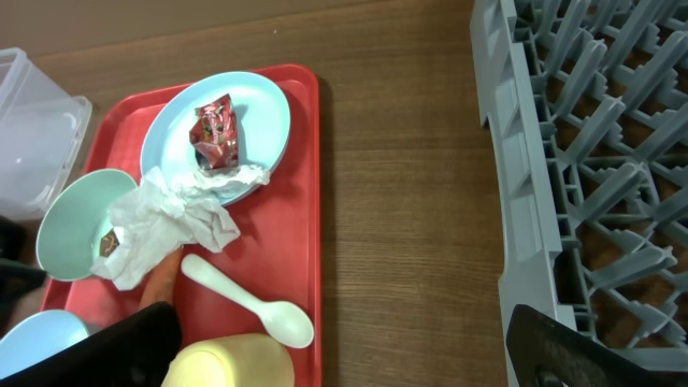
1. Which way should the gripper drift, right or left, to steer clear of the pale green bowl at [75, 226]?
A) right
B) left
A
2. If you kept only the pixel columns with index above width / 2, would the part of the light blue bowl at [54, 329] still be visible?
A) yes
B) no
B
